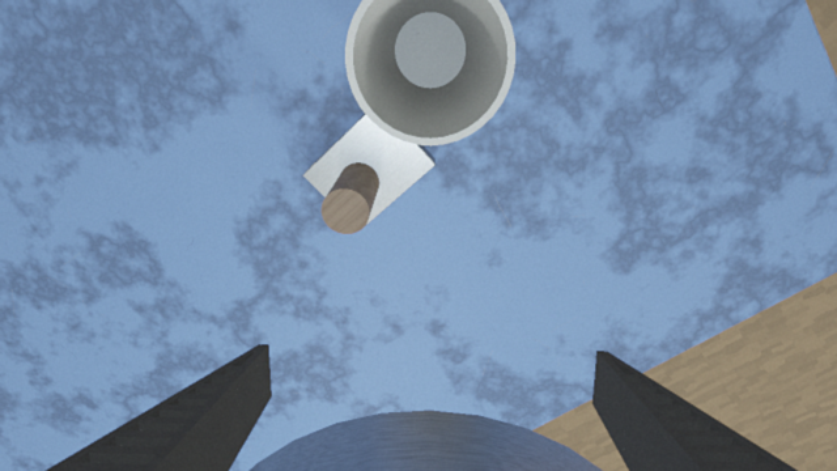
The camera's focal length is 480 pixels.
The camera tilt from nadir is 23°.
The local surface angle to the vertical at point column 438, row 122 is 6°.
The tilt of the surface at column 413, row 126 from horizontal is 84°.
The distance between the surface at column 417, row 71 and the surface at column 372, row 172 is 0.06m.
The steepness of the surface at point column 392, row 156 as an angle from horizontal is 0°.
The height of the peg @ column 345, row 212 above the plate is 0.05m.
